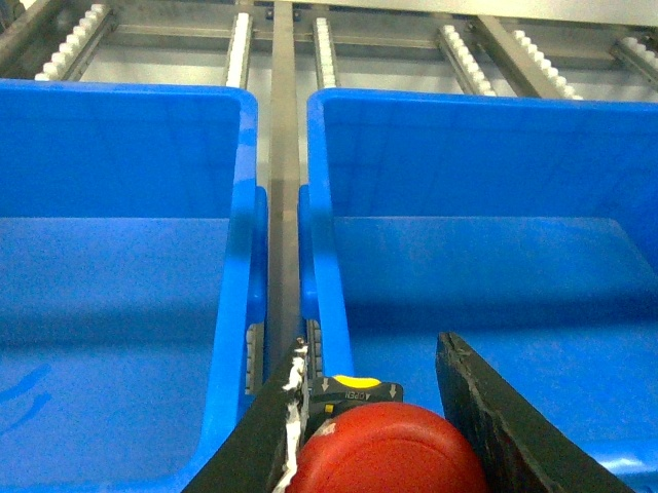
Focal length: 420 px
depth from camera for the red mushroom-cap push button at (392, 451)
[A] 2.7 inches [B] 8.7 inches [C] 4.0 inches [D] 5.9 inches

A

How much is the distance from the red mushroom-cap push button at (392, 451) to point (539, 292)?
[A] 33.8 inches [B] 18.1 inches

B

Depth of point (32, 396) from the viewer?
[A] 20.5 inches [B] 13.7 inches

B

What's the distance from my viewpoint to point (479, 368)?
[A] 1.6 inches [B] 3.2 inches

B

